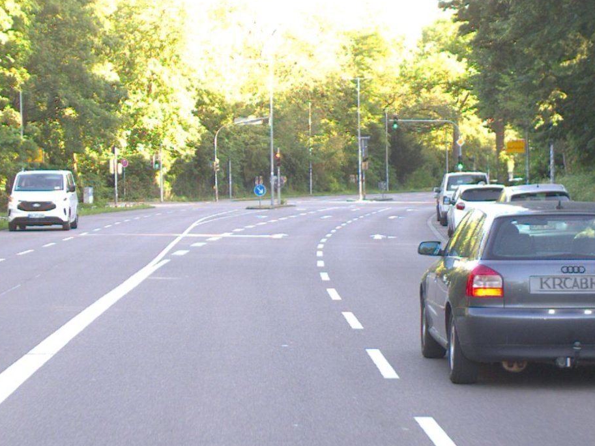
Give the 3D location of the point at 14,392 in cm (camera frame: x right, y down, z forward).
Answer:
(-207, 123, 1630)

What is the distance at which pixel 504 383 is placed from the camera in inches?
639

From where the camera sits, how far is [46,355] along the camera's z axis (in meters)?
19.8

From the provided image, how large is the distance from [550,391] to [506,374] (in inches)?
30.1

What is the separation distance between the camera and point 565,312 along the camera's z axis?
15790mm

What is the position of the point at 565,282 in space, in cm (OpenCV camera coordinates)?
(189, 42, 1581)

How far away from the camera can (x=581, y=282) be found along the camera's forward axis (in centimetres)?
1579

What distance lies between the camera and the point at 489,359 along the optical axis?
1596 cm

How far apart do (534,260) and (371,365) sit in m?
2.91

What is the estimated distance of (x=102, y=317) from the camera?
995 inches

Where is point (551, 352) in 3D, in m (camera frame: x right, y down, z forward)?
(1.79, 0.91, 15.84)

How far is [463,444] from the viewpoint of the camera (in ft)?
43.9

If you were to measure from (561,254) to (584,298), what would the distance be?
233 cm

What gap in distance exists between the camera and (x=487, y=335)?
1588 centimetres

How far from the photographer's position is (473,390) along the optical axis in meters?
16.8
